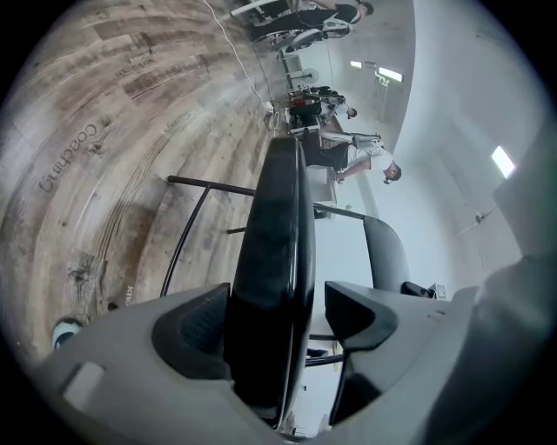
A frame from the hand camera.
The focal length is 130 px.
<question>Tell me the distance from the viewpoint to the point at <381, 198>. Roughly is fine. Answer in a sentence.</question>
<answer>Its depth is about 2.0 m.</answer>
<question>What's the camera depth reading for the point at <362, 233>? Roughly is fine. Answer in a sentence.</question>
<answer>It's roughly 2.0 m from the lens.</answer>
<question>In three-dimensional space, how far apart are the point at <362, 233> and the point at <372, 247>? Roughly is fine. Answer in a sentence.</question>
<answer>They're about 2.0 m apart.</answer>
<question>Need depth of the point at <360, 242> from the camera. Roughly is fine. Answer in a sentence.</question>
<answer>It's about 2.0 m away.</answer>
